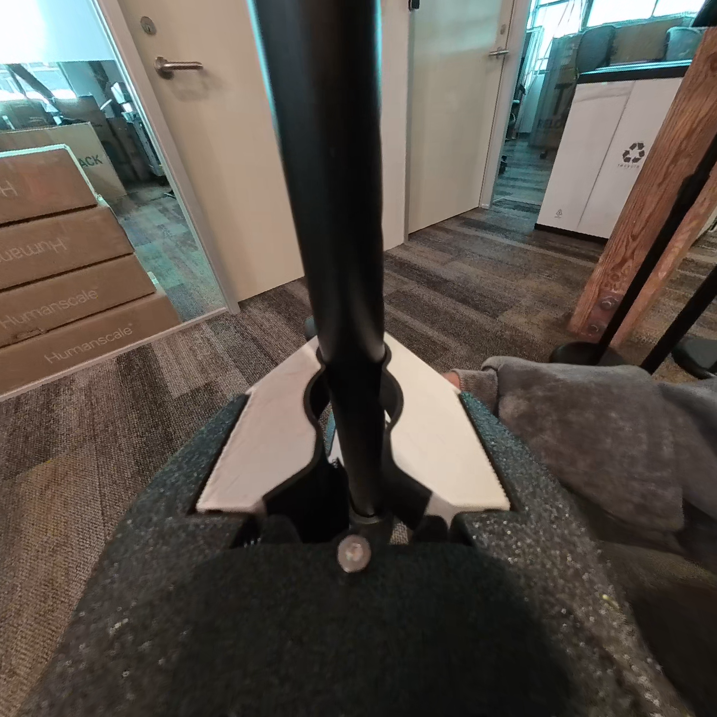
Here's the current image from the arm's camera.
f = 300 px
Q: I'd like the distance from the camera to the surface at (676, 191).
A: about 0.820 m
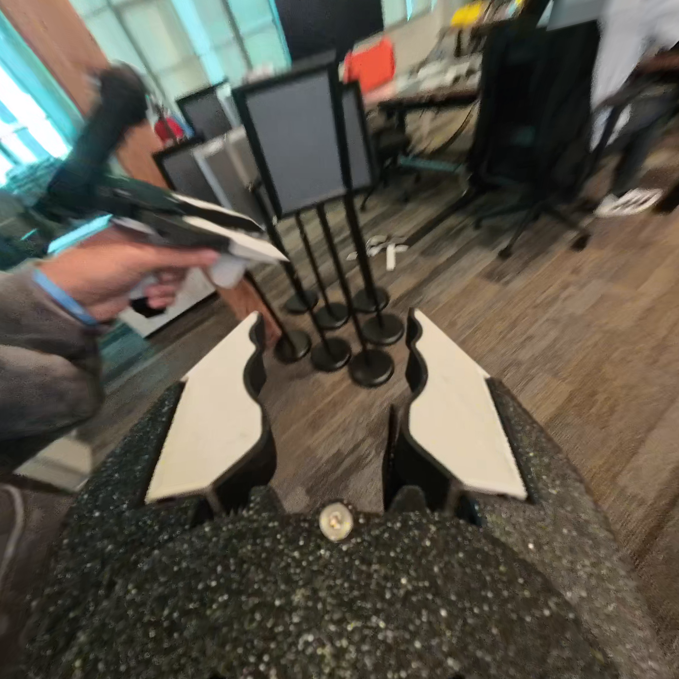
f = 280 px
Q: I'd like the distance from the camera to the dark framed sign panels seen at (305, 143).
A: about 0.729 m
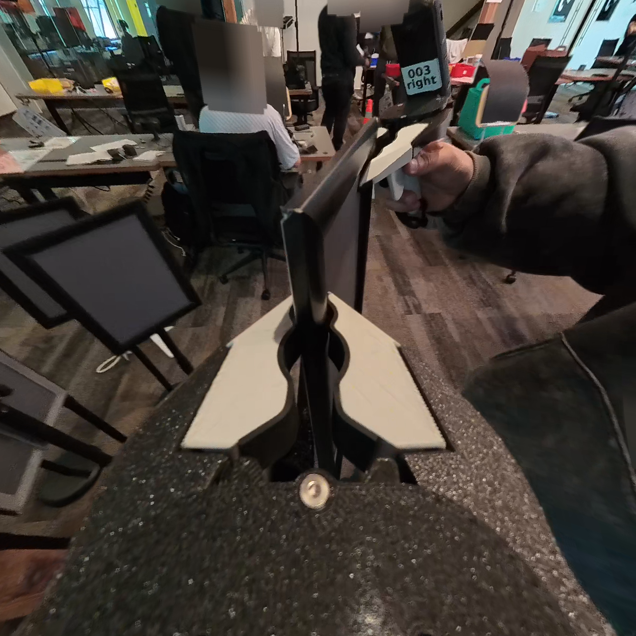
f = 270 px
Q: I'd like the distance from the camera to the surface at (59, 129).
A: about 3.502 m
